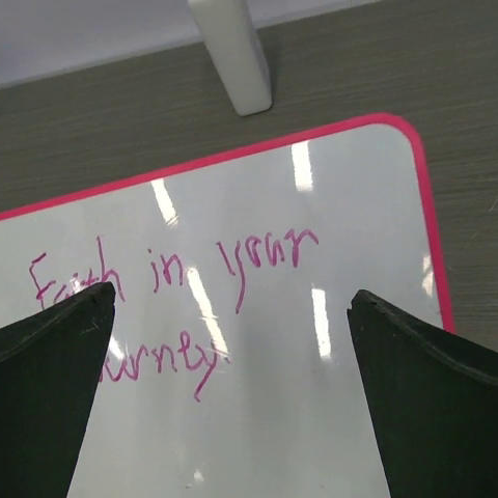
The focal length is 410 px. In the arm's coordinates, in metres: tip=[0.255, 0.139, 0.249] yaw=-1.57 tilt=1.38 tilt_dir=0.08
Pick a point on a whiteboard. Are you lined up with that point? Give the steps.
Whiteboard: pixel (237, 254)
Where the gripper would land, going straight down: (309, 372)
Gap right in the image ≈ -0.036 m
Gap up in the image ≈ 0.073 m
Image right, in the arm's axes = (cos(yaw), sin(yaw)) = (cos(-1.57), sin(-1.57)) = (0.001, -1.000)
Image up, in the arm's axes = (-sin(yaw), cos(yaw)) = (1.000, 0.001)
Move = gap right × image right + gap up × image up = -0.036 × (0.001, -1.000) + 0.073 × (1.000, 0.001) = (0.073, 0.036) m
Target = tip + move = (0.255, 0.139) + (0.073, 0.036) = (0.328, 0.175) m
Length of the move = √(0.073² + 0.036²) = 0.081 m
Lined up (within 0.02 m)? 0.081 ≥ 0.02, so no
